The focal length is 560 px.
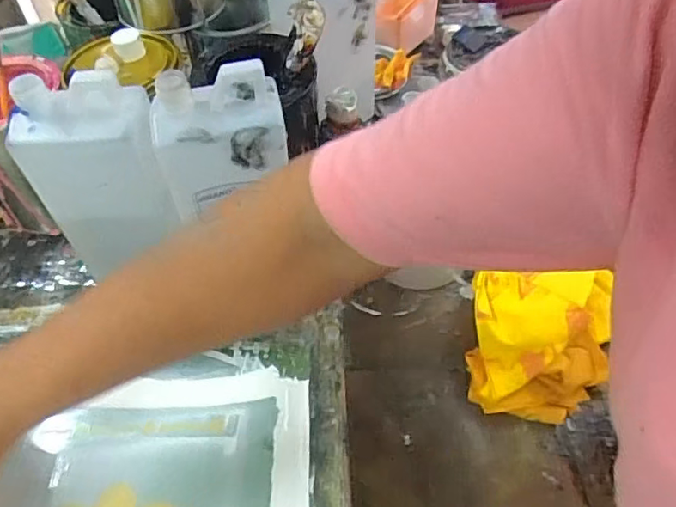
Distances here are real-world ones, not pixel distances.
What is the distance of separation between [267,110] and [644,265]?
0.847ft

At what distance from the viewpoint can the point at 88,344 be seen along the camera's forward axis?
315 mm

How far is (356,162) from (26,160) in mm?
261

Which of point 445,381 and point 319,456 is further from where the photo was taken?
point 445,381

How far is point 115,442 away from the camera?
17.18 inches

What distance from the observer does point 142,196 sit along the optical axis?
437 millimetres

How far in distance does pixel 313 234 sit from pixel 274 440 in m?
0.20

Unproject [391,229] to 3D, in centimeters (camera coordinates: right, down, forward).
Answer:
(2.6, -1.3, 28.7)

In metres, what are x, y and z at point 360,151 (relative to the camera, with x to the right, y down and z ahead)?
(0.011, -0.054, 0.293)

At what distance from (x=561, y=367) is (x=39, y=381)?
362 millimetres

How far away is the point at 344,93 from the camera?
50.6cm

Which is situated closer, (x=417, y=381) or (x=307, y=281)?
(x=307, y=281)

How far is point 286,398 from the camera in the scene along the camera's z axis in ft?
1.50

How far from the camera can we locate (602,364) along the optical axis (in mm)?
480

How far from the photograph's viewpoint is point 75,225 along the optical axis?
1.497 feet

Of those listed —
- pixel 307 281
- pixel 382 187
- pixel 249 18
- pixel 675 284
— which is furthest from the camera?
pixel 249 18

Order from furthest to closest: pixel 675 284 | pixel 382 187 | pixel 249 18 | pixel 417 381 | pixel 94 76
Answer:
pixel 249 18 → pixel 417 381 → pixel 94 76 → pixel 382 187 → pixel 675 284

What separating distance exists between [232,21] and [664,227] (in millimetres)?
526

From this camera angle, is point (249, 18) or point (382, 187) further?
point (249, 18)

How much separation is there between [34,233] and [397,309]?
14.70 inches

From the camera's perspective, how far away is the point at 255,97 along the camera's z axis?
39.9 cm

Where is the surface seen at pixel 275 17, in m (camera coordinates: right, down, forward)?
(-0.060, -0.224, 0.512)

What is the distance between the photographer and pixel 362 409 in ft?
1.53
